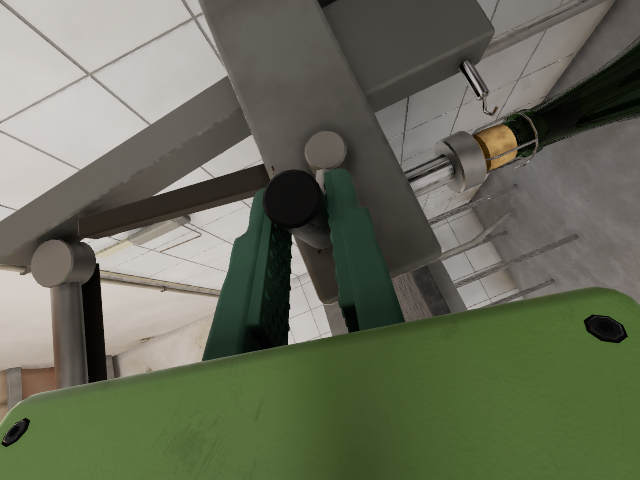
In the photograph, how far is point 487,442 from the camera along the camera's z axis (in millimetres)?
34

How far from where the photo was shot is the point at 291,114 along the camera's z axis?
0.639 ft

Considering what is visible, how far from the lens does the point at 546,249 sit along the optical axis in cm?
135.3

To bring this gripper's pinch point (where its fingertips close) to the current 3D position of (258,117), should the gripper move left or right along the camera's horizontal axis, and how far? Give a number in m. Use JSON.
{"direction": "left", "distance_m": 0.035}

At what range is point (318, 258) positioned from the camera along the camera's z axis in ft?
0.590

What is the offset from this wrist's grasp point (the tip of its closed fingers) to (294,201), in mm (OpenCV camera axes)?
(-2, 15, -48)

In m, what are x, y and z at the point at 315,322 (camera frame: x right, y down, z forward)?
(-0.035, 0.645, 2.309)

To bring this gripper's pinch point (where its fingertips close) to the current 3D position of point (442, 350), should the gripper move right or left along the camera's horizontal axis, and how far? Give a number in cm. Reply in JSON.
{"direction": "right", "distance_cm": 2.4}

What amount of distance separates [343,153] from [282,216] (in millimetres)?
81

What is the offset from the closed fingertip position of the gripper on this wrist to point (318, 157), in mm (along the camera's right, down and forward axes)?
(6, -18, 20)

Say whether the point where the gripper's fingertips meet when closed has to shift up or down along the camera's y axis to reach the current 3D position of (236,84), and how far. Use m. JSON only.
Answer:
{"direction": "up", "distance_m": 0.080}

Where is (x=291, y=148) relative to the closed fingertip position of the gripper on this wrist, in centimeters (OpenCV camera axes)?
(-1.2, -3.2, 4.8)

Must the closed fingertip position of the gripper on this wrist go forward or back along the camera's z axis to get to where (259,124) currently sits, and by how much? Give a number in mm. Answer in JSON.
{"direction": "forward", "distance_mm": 54}

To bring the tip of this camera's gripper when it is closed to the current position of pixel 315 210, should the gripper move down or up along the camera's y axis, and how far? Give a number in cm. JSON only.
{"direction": "down", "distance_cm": 1.8}

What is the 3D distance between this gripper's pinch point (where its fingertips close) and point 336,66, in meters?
0.102

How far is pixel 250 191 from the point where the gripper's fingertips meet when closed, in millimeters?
85

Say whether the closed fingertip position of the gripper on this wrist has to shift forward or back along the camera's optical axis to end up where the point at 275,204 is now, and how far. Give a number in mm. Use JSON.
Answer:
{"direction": "back", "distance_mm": 48}

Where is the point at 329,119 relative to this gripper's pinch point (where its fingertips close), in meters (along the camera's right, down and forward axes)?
(0.013, -0.050, 0.047)
